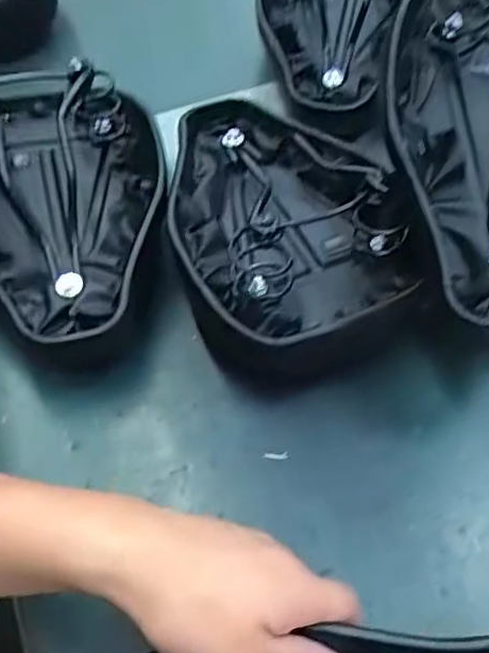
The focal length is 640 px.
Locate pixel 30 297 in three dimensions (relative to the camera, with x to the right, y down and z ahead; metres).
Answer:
(-0.156, -0.020, 0.487)

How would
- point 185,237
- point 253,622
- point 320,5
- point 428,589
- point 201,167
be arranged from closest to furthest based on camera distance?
point 253,622, point 428,589, point 185,237, point 201,167, point 320,5

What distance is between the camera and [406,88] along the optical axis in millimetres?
453

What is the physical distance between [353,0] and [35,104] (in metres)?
0.356

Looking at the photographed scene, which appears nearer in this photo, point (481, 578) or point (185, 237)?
point (481, 578)

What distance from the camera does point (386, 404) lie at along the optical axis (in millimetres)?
469

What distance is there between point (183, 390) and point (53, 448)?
0.333 feet

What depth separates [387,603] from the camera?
393 mm

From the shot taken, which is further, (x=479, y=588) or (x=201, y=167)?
(x=201, y=167)

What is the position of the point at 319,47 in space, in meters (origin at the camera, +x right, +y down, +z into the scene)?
(0.075, -0.273, 0.646)

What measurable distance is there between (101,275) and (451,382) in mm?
276

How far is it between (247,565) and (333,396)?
0.192 meters

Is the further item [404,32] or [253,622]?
[404,32]

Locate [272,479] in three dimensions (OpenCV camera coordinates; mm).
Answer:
(20, 108, 446)

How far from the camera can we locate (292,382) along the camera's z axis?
48.8 cm

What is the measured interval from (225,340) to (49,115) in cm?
27.9

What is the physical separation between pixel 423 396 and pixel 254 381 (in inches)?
5.07

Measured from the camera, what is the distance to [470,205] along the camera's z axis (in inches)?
16.53

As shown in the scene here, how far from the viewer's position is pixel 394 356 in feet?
1.584

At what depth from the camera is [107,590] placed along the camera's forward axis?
0.966 ft

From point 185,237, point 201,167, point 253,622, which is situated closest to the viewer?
point 253,622

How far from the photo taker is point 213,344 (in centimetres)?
51.2

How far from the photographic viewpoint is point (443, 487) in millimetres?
439
